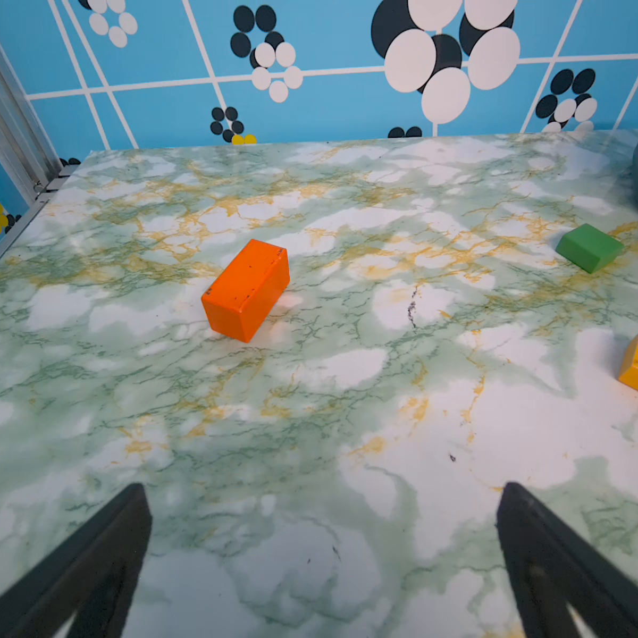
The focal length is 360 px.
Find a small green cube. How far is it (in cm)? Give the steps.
Pixel: (587, 244)
Edges: (578, 266), (600, 230)
Size in the image = √((600 - 578)² + (266 - 230)²) = 42 px
Real size ≈ 3.2 cm
Distance from the camera = focal length · real size / size in the image = 360 · 3.2 / 42 = 27.4 cm
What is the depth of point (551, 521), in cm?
7.8
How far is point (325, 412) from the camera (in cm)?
19.9
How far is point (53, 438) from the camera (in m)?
0.192
